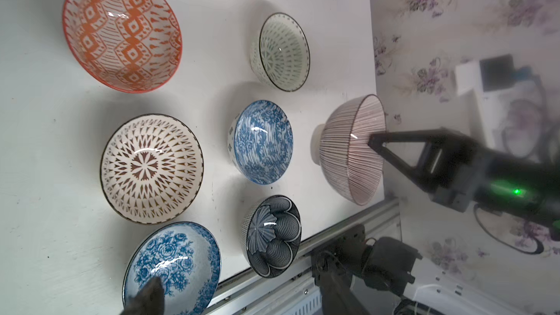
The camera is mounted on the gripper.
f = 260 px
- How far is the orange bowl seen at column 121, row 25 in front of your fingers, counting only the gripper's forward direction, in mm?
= 271
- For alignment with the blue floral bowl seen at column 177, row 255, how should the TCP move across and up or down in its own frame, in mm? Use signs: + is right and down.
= -91, 196
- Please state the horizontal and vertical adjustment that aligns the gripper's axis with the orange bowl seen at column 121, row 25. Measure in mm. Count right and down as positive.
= -148, -63
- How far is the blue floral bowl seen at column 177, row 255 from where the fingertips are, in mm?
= 283
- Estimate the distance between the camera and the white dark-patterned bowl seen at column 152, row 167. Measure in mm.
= 324
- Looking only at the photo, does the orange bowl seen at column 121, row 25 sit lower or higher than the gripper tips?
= higher
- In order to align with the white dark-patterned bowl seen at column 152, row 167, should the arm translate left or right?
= left
